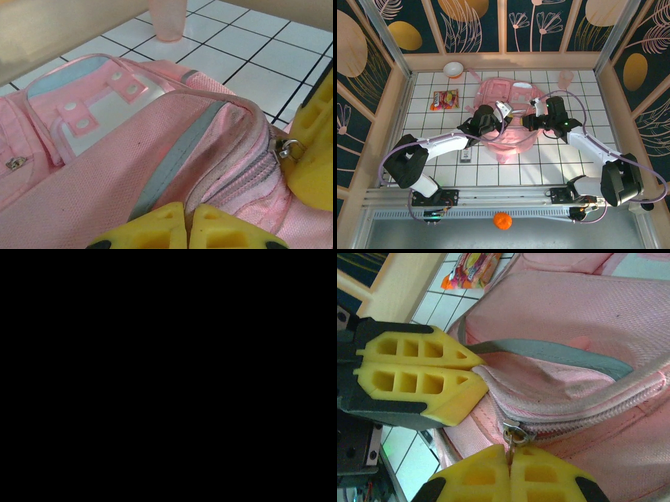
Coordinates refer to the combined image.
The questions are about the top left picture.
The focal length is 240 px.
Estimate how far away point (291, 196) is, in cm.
11.0
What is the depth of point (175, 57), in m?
0.446
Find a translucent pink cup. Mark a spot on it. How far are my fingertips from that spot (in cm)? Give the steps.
Where the fingertips would meet: pixel (183, 216), depth ≈ 9.4 cm
Translucent pink cup: pixel (167, 10), depth ≈ 42.5 cm
Forward = object depth - fingertip depth = 42.5 - 9.4 = 33.1 cm
Right of the fingertips ≈ -2.5 cm
Down from the fingertips ≈ -24.7 cm
Total distance = sqrt(forward^2 + right^2 + down^2) = sqrt(33.1^2 + (-2.5)^2 + (-24.7)^2) = 41.4 cm
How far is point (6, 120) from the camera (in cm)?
25.6
